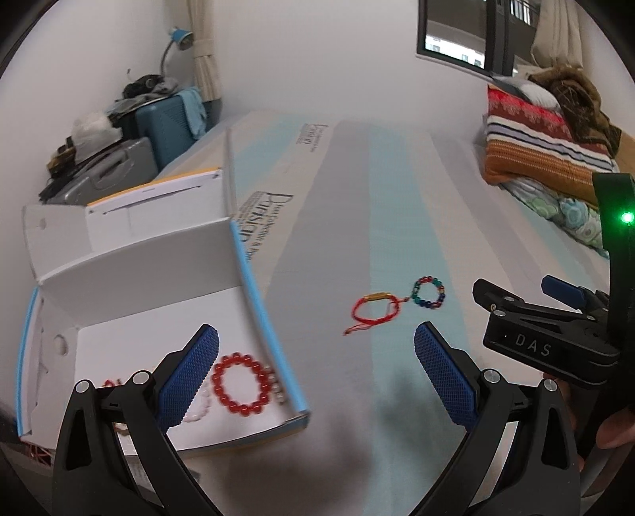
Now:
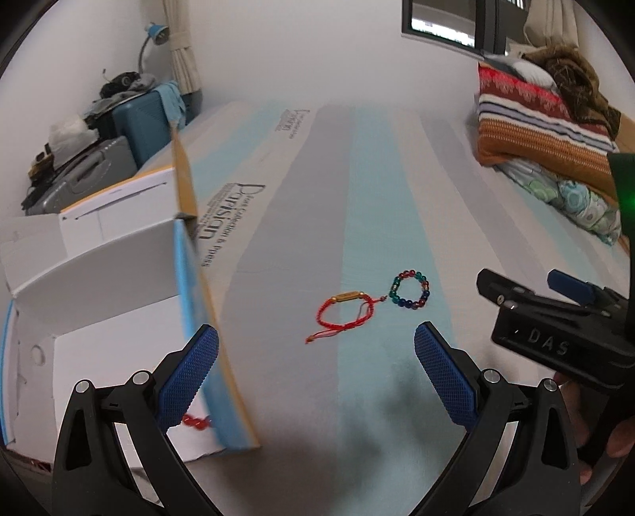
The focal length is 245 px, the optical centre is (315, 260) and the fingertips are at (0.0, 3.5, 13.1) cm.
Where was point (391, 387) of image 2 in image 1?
[416, 376]
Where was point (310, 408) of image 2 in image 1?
[349, 393]
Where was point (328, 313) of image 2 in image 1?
[361, 310]
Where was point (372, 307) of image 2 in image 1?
[398, 306]
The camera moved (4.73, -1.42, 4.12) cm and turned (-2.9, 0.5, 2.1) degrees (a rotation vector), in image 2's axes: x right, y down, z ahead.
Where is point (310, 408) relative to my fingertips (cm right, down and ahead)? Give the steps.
In image 1: (349, 393)
Lens distortion: too large to triangulate
Depth ≈ 21.7 cm
Right of the camera ≈ -0.5 cm
Down from the camera ≈ 15.1 cm
From the fingertips = (right, down, depth) - fingertips = (-0.5, 15.1, 21.7) - (0.0, 3.5, 13.1) = (-0.5, 11.6, 8.6) cm
Would closing now pinch that exact spot? no
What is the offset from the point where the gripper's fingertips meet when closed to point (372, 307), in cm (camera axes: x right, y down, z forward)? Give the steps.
In image 1: (398, 306)
Lens distortion: too large to triangulate
Depth ≈ 29.6 cm
Right of the camera ≈ 7.2 cm
Down from the camera ≈ 5.8 cm
From the fingertips = (right, down, depth) - fingertips = (7.2, 5.8, 29.6) - (0.0, 3.5, 13.1) = (7.2, 2.3, 16.5) cm
Would closing now pinch that exact spot? no
